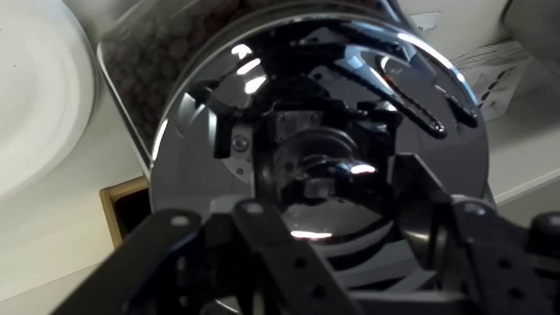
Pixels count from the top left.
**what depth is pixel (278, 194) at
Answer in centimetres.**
18.0 cm.

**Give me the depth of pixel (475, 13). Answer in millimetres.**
444 mm.

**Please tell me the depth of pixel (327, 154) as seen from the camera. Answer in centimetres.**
18.2 cm.

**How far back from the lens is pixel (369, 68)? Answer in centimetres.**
18.3 cm.

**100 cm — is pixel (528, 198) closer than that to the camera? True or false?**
True.

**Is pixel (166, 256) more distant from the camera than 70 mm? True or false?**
True.

